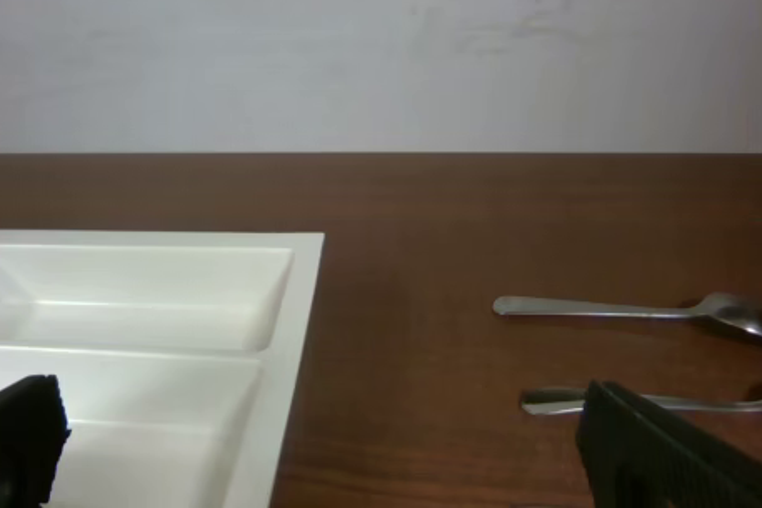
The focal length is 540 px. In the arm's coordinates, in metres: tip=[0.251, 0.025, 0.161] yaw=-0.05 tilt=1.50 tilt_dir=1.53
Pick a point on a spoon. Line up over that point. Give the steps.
Spoon: at (727, 308)
Where the gripper would land: below the image
Gap right in the image: about 0.246 m
Gap up in the image: about 0.201 m
Image right, in the arm's axes = (cos(yaw), sin(yaw)) = (cos(-0.05), sin(-0.05)) = (0.999, -0.050)
Image up, in the arm's axes = (-sin(yaw), cos(yaw)) = (0.050, 0.999)
Move = gap right * image right + gap up * image up = 0.246 * (0.999, -0.050) + 0.201 * (0.050, 0.999) = (0.256, 0.188) m
Target = tip + move = (0.251, 0.025) + (0.256, 0.188) = (0.507, 0.213) m
Distance to move = sqrt(0.256^2 + 0.188^2) = 0.318 m
Lined up already (within 0.02 m)? 0.318 >= 0.02, so no
